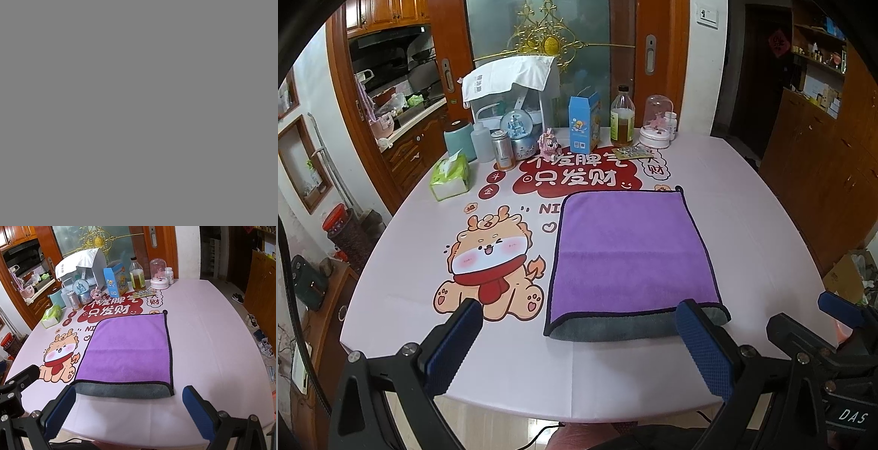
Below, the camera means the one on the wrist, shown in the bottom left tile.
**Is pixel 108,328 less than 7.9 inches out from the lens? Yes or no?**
no

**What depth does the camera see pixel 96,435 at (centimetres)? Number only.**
24.0

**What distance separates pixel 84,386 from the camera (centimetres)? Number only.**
32.1

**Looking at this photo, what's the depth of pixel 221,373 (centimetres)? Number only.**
30.8

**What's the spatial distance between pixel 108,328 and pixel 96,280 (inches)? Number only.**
16.1

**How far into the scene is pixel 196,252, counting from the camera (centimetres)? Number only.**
64.3

